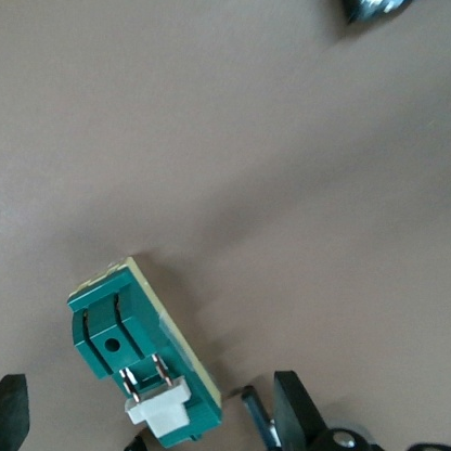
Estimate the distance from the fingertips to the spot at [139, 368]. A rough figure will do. about 9 centimeters
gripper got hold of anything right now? No, it doesn't appear to be holding anything.
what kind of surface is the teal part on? It's on a plain, greyish-beige surface.
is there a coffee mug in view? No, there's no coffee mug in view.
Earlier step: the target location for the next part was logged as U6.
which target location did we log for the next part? The logged target location is U6.
